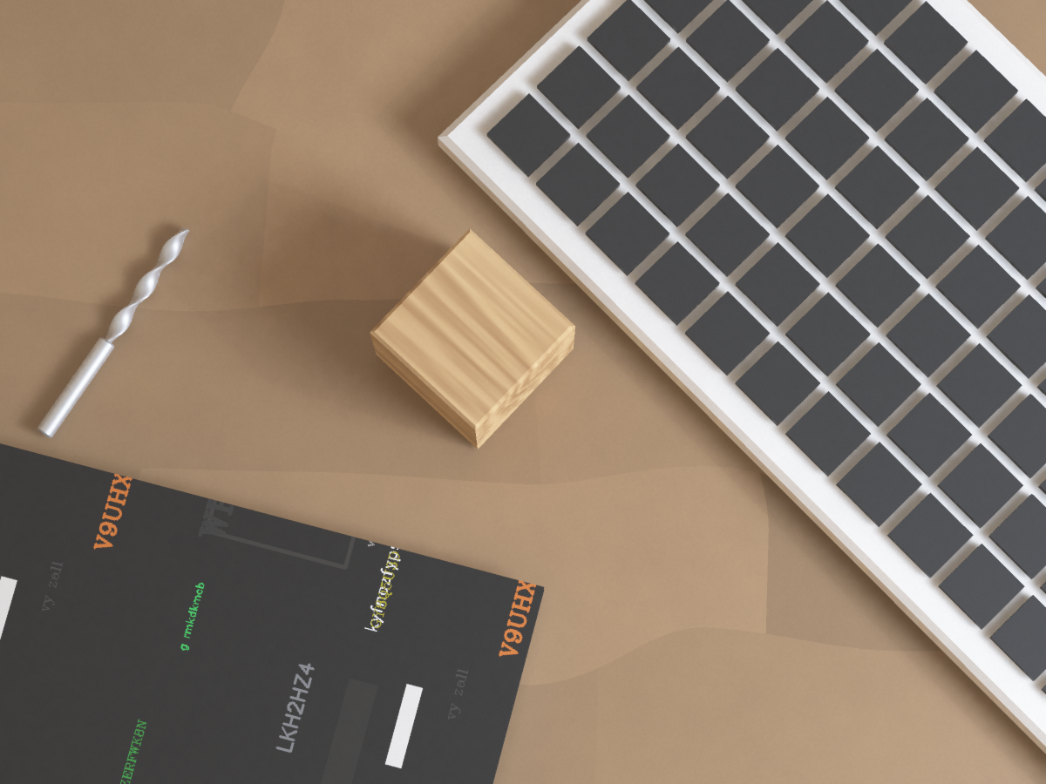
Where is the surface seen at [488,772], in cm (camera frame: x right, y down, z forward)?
(-0.9, 10.0, 82.4)

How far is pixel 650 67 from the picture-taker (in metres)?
0.848

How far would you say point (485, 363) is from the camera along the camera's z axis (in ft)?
2.664

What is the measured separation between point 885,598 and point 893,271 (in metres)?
0.088

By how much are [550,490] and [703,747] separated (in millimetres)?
80

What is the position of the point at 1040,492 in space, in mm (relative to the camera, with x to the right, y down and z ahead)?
(138, 27, 831)

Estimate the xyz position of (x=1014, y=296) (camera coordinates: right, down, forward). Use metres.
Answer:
(0.132, -0.026, 0.839)

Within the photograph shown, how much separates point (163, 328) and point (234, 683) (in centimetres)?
10.0

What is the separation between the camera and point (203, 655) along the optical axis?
2.719ft

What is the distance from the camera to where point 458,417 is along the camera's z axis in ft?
2.675

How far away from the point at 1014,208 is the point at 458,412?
0.162 m

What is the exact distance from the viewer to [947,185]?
0.840m

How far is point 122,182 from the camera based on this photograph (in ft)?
2.815

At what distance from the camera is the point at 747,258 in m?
0.840

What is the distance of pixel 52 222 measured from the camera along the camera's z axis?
0.856 m

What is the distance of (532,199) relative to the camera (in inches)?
33.19

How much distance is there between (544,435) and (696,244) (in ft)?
0.217

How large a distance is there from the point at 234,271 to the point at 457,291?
0.242ft
